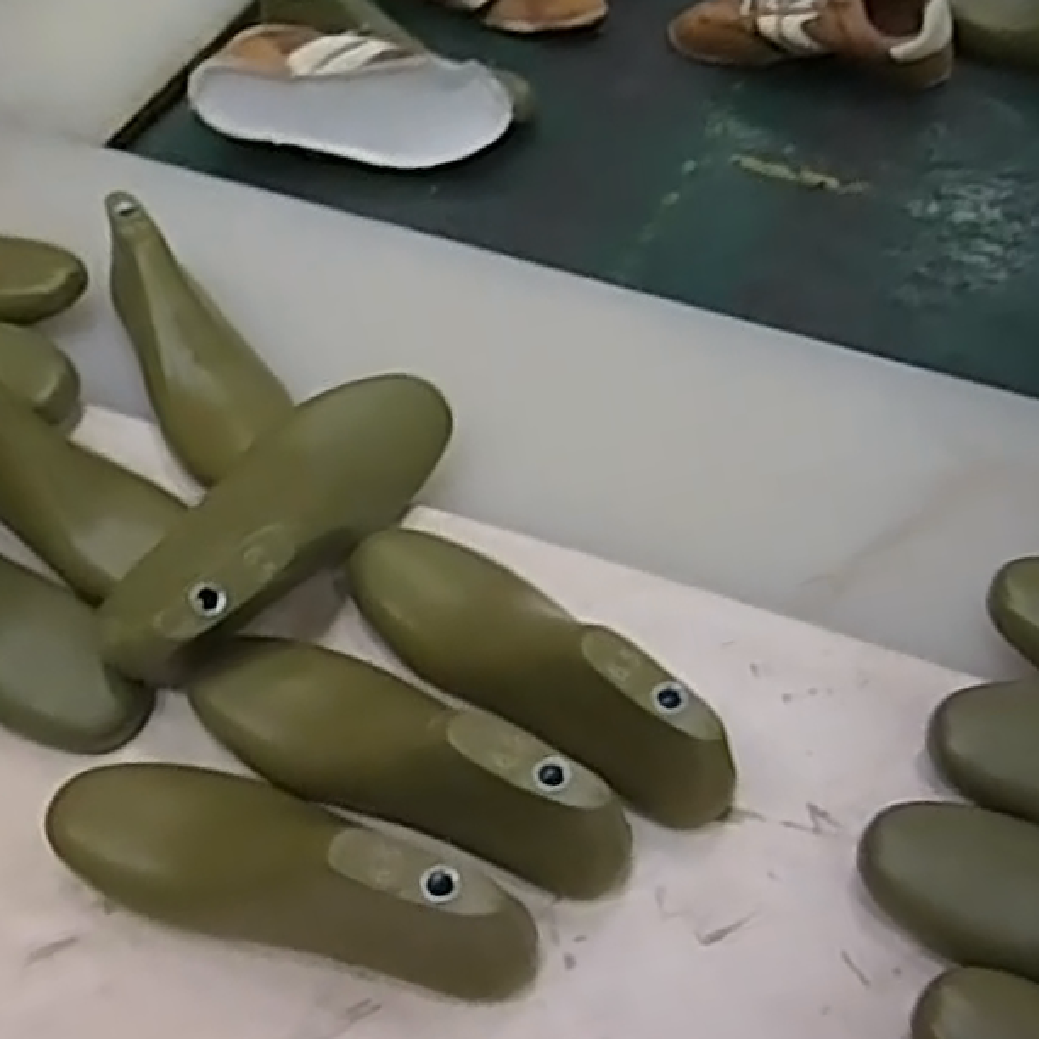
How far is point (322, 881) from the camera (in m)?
0.52
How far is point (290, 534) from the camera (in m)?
0.62
